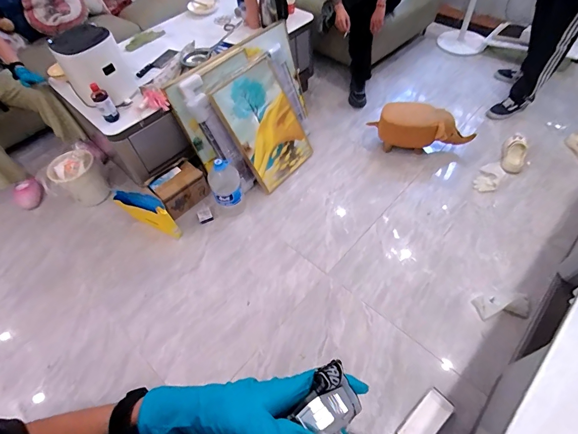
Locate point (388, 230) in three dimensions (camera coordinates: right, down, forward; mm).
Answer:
(503, 70, 1734)

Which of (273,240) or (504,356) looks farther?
(273,240)

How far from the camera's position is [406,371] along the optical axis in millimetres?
1335

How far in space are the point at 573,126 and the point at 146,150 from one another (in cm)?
259.4

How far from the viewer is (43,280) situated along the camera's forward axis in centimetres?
169.7

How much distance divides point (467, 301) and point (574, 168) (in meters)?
1.048

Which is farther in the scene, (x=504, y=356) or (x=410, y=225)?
(x=410, y=225)

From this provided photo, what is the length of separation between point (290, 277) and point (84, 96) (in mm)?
1307

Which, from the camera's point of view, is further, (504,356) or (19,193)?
(19,193)

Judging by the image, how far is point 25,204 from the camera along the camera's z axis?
74.84 inches

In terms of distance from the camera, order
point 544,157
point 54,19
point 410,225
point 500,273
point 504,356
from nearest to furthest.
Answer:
point 504,356, point 500,273, point 410,225, point 544,157, point 54,19

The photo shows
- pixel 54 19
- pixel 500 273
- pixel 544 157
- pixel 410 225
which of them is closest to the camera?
pixel 500 273

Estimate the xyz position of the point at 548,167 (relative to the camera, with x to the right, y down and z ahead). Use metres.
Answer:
(1.426, -0.273, 1.878)

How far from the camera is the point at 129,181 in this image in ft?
6.819

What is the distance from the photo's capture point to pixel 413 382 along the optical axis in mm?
1308

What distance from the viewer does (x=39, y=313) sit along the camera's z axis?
1.601m

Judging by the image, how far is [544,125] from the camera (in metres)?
2.323

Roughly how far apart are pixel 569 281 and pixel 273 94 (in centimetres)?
155.6

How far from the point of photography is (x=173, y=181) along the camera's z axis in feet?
5.640

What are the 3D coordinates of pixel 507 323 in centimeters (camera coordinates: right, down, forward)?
(93.2, 45.4, 146.0)

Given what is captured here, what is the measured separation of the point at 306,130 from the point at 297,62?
0.467 metres

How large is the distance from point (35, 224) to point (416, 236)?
2.072 metres

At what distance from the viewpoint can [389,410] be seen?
126.1 cm
